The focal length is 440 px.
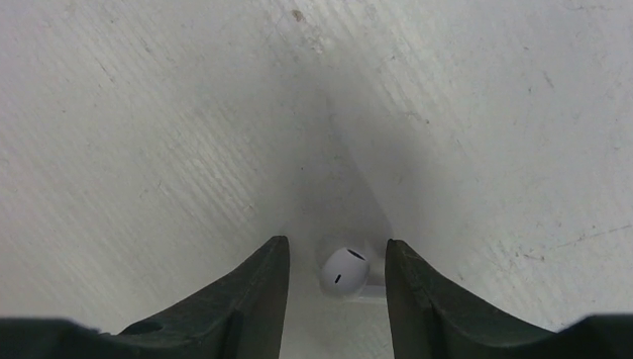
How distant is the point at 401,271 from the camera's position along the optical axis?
110 mm

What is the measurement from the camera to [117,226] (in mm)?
152

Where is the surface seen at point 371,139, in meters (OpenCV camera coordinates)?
(0.018, -0.013, 0.142)

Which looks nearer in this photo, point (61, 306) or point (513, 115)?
point (513, 115)

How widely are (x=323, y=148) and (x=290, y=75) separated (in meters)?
0.03

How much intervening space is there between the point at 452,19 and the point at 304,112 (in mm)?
54

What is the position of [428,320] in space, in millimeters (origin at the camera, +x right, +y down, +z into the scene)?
(21, 26, 78)

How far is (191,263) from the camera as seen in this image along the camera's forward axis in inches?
6.08

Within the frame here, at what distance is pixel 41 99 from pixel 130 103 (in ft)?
0.09

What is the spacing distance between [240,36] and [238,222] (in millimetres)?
60

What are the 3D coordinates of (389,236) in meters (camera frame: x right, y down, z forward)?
(0.025, 0.020, 0.150)

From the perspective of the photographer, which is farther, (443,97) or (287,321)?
(287,321)

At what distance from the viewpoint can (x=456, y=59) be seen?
0.14 m

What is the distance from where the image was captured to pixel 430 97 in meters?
0.14

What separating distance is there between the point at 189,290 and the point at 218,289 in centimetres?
6.6

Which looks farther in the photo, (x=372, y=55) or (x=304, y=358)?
(x=304, y=358)

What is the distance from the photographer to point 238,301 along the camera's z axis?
8.9 centimetres

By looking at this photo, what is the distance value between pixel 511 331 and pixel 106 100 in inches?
5.18

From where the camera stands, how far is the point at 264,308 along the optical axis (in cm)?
9.8

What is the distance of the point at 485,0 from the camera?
0.13 metres

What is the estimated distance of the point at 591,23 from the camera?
132 millimetres
